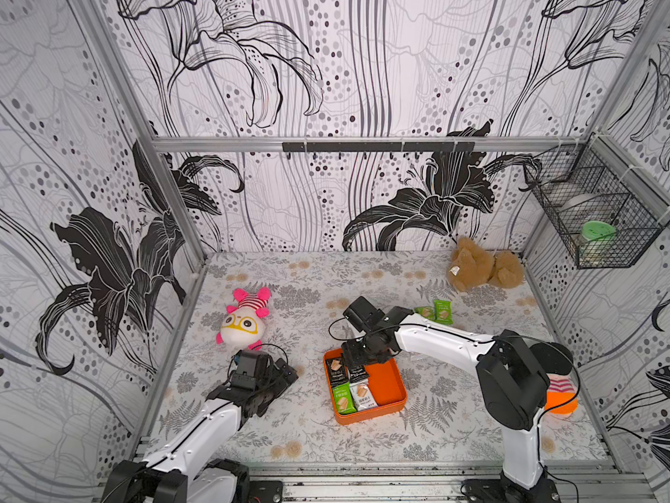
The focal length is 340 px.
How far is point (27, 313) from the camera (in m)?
0.597
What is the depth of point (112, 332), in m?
0.815
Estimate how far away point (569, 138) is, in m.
0.942
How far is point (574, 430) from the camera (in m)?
0.845
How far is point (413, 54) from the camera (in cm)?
79.3
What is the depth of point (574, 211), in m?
0.818
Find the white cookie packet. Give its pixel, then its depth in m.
(364, 399), 0.870 m
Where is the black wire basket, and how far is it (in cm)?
(605, 219), 83.1 cm
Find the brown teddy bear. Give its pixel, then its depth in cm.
(472, 267), 106.9 cm
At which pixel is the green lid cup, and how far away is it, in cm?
(595, 239), 73.0 cm
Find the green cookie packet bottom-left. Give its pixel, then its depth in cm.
(344, 399), 86.8 cm
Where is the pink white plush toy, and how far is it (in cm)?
(243, 324), 96.1 cm
